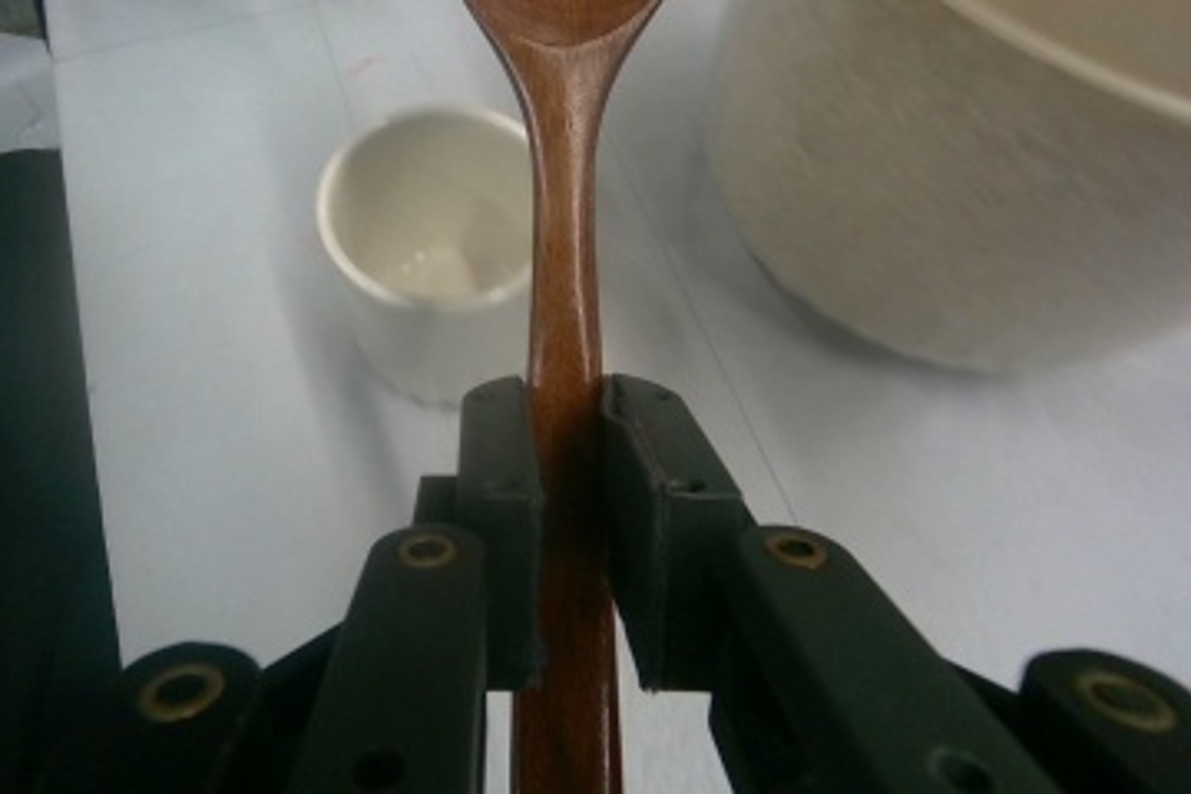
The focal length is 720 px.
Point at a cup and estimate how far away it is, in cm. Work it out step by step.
Pixel: (428, 183)
Edge pixels: (425, 110), (425, 401)
Apparent span = 401 − 110 = 291 px
True span ≈ 8.3 cm
Depth = focal length × true span ÷ apparent span = 720 × 8.3 ÷ 291 = 20.5 cm
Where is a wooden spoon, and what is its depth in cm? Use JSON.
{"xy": [564, 41], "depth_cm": 10.3}
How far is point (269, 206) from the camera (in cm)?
26.1
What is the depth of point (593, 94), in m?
0.103
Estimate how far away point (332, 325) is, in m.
0.243
